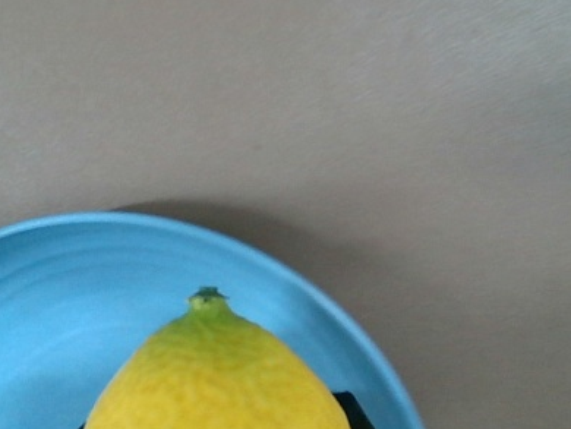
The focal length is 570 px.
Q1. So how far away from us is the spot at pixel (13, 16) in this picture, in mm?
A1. Approx. 181 millimeters.

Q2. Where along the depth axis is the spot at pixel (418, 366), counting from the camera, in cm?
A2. Approx. 18.9 centimeters.

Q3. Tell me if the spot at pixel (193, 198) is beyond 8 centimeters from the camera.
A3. Yes.

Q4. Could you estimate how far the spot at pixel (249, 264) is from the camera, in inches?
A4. Approx. 6.7 inches.

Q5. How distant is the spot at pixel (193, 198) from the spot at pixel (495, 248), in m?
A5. Approx. 0.099 meters.

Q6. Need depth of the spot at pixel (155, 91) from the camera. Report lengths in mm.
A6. Approx. 182 millimeters.

